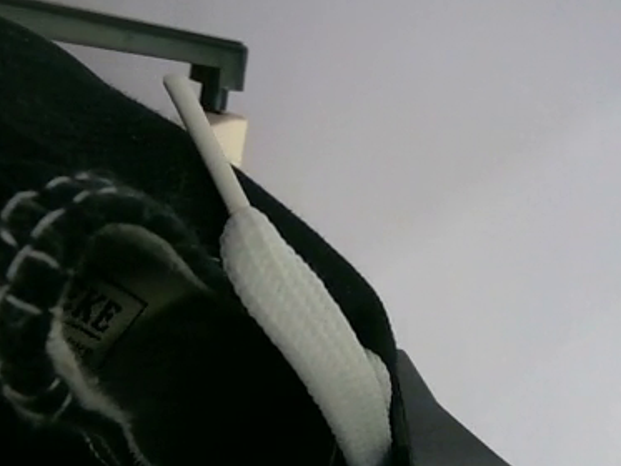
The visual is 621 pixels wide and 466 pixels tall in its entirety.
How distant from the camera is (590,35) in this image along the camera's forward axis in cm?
37.6

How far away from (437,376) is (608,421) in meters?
0.140

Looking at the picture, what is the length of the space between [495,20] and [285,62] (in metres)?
0.127

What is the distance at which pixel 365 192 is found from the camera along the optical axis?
1.426 ft

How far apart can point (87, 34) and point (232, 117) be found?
3.08 inches

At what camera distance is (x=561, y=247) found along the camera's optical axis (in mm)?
429

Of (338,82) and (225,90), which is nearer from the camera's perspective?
(225,90)

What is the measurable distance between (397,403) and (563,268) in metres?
0.362

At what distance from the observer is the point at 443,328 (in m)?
0.466

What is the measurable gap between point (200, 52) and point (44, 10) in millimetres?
68

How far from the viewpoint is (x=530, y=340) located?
459 mm

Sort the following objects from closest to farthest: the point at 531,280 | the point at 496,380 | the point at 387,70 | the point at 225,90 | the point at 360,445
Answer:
the point at 360,445
the point at 225,90
the point at 387,70
the point at 531,280
the point at 496,380

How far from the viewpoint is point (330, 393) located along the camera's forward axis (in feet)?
0.328

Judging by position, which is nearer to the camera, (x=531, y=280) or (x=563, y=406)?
(x=531, y=280)

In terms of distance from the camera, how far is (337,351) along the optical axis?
10.3cm

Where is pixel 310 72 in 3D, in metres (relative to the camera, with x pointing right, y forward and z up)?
(0.001, 0.410, 0.097)

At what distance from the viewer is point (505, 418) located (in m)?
0.487

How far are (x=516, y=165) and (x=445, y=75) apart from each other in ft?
0.240

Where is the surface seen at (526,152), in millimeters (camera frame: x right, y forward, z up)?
(138, 408, 51)

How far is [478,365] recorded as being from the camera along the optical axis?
473mm

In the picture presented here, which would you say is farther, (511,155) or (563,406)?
(563,406)

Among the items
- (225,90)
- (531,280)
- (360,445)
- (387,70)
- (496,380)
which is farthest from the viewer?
(496,380)

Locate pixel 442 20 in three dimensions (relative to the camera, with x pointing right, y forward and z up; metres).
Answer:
(0.078, 0.387, 0.124)
